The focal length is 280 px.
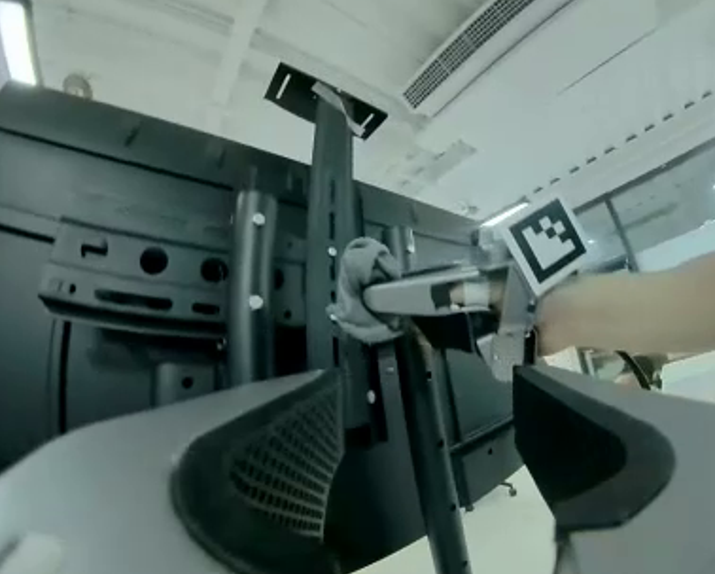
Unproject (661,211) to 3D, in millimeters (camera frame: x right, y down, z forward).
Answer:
(3387, -723, 2009)

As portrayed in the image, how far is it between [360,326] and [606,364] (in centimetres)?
378.1

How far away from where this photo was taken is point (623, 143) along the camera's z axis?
197.7 cm

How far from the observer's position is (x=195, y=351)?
35.1 cm

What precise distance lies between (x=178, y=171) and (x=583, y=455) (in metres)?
0.55

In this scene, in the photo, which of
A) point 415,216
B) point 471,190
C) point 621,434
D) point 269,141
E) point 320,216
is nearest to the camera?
point 621,434

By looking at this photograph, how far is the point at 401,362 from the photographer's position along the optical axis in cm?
39.8

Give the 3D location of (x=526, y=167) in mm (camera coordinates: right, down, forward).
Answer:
(1767, -1244, 2483)

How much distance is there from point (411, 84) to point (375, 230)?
4.147 feet

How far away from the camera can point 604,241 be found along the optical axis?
260.3 cm

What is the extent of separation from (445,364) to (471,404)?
11.3 cm

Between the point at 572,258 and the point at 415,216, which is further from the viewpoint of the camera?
the point at 415,216

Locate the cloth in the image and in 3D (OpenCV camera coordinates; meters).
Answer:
[362,269], at (0.004, -0.014, 0.243)

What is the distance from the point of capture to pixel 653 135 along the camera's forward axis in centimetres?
170.1

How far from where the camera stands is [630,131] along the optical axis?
5.862 ft

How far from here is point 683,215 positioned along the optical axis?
5.873 feet

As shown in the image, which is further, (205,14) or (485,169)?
(485,169)

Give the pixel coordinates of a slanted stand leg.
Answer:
[434,512]

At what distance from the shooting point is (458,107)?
138.3 cm
